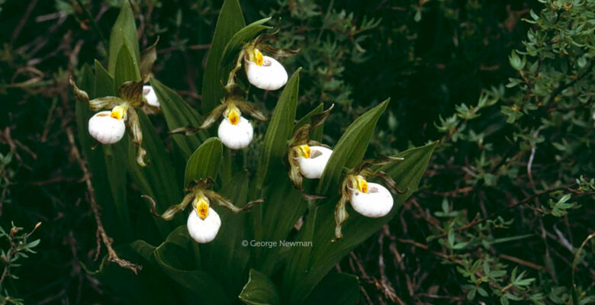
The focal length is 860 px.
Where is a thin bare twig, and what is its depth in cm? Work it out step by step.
Position in the image: (96, 209)
Opposite edges: (65, 130), (134, 273)
Size in the image = sqrt((134 - 65)**2 + (273 - 130)**2) = 159 px
Physical size ~ 8.3 cm
Depth = focal length * physical size / size in the image = 860 * 8.3 / 159 = 44.9 cm
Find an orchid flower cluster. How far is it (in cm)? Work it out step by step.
Position in the image: (239, 138)
Opposite edges: (75, 94), (402, 193)
Size in the image = sqrt((402 - 75)**2 + (193 - 94)**2) = 342 px
Physical size ~ 15.9 cm
Depth = focal length * physical size / size in the image = 860 * 15.9 / 342 = 40.0 cm
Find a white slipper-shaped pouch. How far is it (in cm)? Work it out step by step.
Position in the image: (235, 129)
Opposite edges: (229, 106), (240, 149)
Size in the image = sqrt((240 - 229)**2 + (149 - 106)**2) = 44 px
Physical size ~ 2.1 cm
Depth = focal length * physical size / size in the image = 860 * 2.1 / 44 = 41.0 cm
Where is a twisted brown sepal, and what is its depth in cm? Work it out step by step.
Position in the image: (229, 203)
Opposite edges: (203, 193), (264, 201)
Size in the image = sqrt((264 - 203)**2 + (201 - 193)**2) = 62 px
Physical size ~ 2.9 cm
Depth = focal length * physical size / size in the image = 860 * 2.9 / 62 = 40.2 cm
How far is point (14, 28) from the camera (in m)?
0.596
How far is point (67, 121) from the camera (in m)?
0.541
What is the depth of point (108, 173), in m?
0.445
